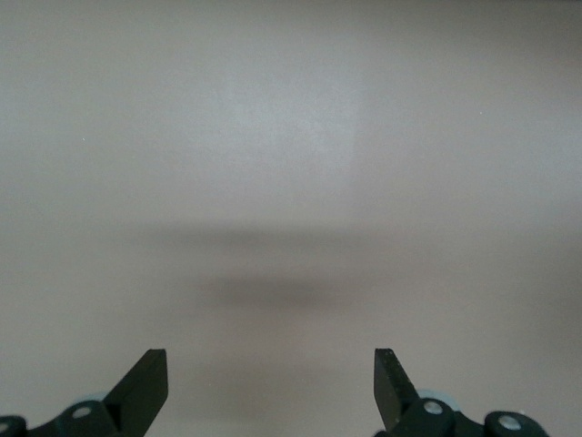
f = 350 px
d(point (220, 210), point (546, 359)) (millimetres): 531
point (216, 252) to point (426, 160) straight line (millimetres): 310
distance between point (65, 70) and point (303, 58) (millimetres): 300
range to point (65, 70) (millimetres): 440
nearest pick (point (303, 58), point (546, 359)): point (303, 58)
